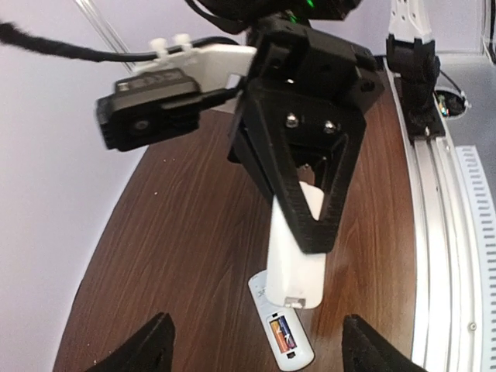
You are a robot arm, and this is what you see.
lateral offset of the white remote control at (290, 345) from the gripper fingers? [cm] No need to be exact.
4 centimeters right
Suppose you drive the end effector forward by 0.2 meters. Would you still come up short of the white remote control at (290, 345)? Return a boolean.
False
